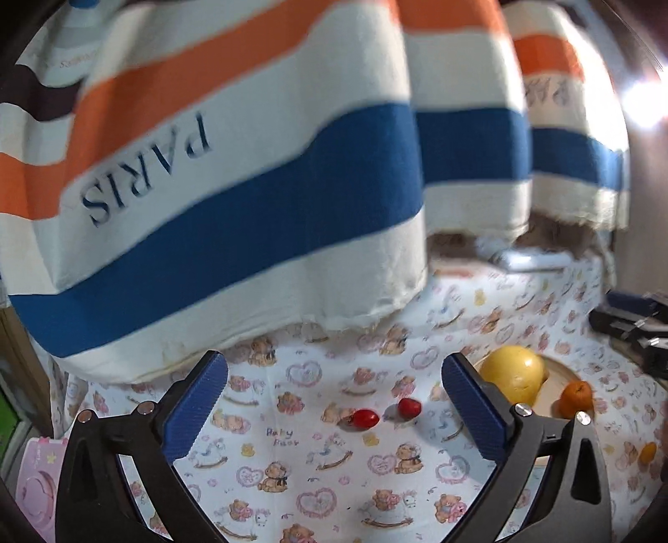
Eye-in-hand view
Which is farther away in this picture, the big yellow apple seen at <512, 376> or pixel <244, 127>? big yellow apple seen at <512, 376>
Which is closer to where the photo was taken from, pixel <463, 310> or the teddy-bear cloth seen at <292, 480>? teddy-bear cloth seen at <292, 480>
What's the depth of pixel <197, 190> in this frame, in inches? 5.9
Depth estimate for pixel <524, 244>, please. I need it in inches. 13.8
